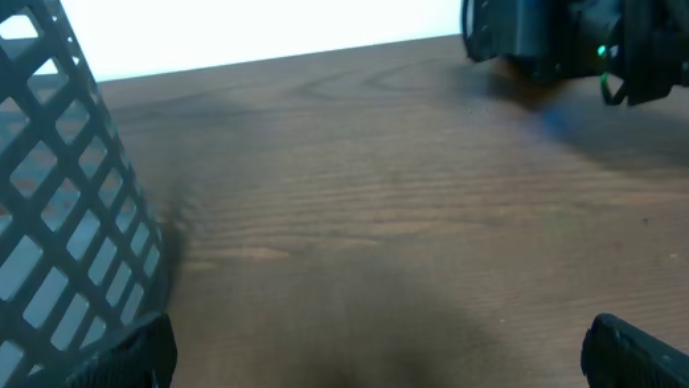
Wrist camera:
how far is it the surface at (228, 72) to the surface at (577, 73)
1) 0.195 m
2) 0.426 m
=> 2
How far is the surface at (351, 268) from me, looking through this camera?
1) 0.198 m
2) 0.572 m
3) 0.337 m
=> 3
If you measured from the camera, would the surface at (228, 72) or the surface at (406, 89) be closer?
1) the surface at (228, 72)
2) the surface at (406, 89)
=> 2
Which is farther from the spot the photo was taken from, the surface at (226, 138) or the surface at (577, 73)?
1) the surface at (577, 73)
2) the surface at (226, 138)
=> 2
